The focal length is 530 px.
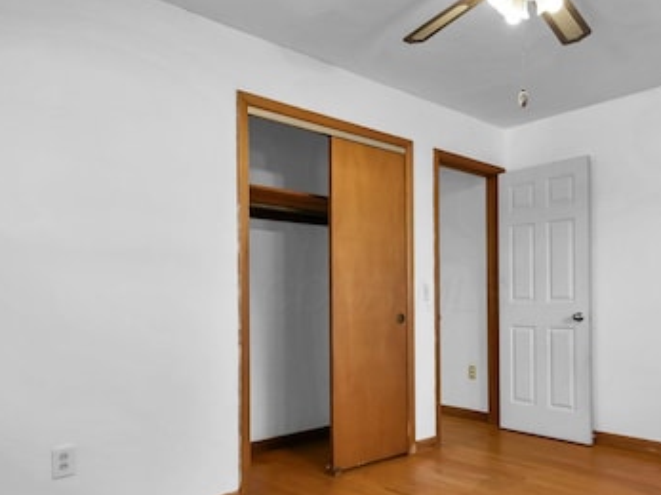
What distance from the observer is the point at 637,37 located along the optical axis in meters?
2.82

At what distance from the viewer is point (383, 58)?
319 cm

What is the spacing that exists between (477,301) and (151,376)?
293 centimetres

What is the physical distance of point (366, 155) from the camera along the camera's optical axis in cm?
347

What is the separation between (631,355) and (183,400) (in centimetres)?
299

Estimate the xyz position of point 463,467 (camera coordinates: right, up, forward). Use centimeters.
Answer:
(84, -138, 312)

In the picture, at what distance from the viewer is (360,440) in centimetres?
323

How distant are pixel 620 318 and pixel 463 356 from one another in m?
1.42

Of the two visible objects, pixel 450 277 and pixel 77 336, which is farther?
pixel 450 277

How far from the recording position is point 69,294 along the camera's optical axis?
2.33 meters

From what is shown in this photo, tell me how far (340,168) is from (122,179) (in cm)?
129

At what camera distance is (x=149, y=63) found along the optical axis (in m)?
2.65

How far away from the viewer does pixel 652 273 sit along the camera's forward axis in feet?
11.3

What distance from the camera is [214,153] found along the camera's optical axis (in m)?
2.81

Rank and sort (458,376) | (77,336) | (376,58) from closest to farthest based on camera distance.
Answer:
1. (77,336)
2. (376,58)
3. (458,376)

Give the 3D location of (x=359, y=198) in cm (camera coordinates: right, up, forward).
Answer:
(20, 30, 340)

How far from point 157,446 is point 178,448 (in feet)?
0.34

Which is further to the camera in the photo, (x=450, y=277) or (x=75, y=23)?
(x=450, y=277)

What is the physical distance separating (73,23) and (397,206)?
6.64 ft

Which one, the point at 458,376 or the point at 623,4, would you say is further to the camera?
the point at 458,376

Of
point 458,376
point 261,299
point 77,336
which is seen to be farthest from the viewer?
point 458,376

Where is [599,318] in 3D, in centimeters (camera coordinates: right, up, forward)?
(201, -54, 370)

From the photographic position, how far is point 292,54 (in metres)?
3.16
